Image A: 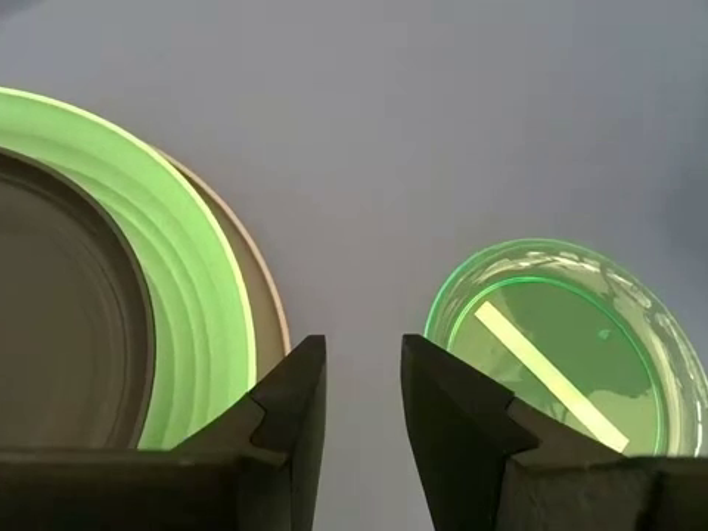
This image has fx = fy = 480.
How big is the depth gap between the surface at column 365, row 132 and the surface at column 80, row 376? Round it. Depth-wise, the surface at column 365, row 132 exceeds the surface at column 80, row 376 by 10 centimeters.
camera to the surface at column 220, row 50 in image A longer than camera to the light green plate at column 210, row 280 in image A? yes
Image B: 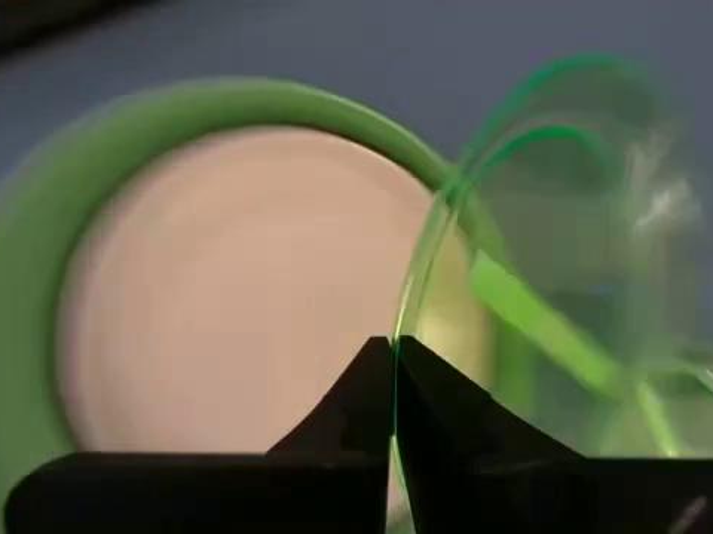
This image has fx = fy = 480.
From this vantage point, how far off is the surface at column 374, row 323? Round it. From the viewpoint of this photo, the surface at column 374, row 323 is 26 centimeters away.
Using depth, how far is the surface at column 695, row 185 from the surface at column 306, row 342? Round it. The distance of the surface at column 695, row 185 from the surface at column 306, row 342 is about 31 centimeters.
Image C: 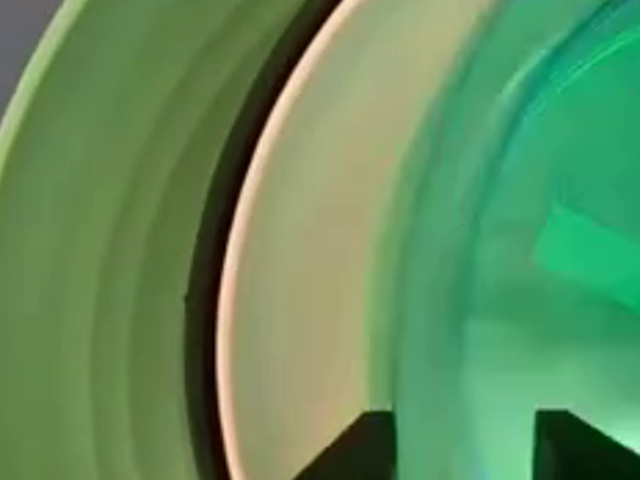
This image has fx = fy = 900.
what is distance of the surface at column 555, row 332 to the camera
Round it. The camera is separated from the surface at column 555, row 332 by 19 centimeters.
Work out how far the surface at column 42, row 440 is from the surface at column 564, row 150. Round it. Going straight from the surface at column 42, row 440 to the surface at column 564, row 150 covers 12 centimeters.
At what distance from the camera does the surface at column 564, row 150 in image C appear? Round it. The surface at column 564, row 150 in image C lies at roughly 18 centimeters from the camera.
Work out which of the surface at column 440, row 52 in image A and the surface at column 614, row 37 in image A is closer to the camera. The surface at column 440, row 52 in image A and the surface at column 614, row 37 in image A differ in depth, and the closer of them is the surface at column 440, row 52 in image A.
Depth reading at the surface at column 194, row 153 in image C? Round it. The camera is separated from the surface at column 194, row 153 in image C by 17 centimeters.
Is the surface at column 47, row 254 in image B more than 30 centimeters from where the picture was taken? no
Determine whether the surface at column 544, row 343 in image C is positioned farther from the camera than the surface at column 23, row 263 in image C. yes
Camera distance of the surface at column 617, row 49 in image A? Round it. Along the camera's viewing axis, the surface at column 617, row 49 in image A is 39 centimeters out.
